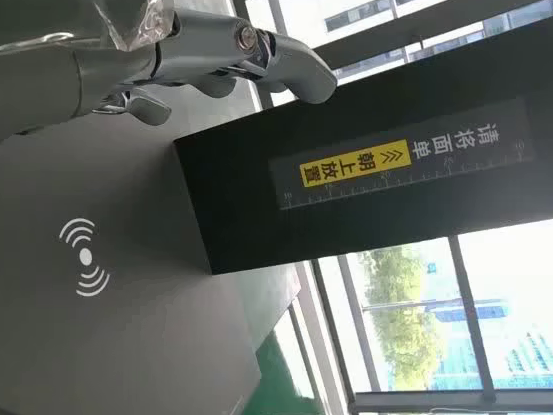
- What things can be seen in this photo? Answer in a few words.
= Robot fingers, labelled black panel, grey surface, windows, tree
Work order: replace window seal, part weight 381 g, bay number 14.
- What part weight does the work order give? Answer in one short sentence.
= The part weight is 381 g.
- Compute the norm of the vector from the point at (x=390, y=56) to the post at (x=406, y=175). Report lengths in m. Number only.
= 2.46
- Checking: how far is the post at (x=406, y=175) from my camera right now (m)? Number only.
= 0.37
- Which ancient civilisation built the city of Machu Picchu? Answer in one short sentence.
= Machu Picchu was built by the Inca.
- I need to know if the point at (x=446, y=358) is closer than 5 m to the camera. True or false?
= true
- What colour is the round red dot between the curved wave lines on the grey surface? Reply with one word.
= White
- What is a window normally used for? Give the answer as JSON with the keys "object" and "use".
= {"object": "window", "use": "letting in daylight and giving a view outside"}
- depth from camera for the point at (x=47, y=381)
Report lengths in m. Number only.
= 0.22
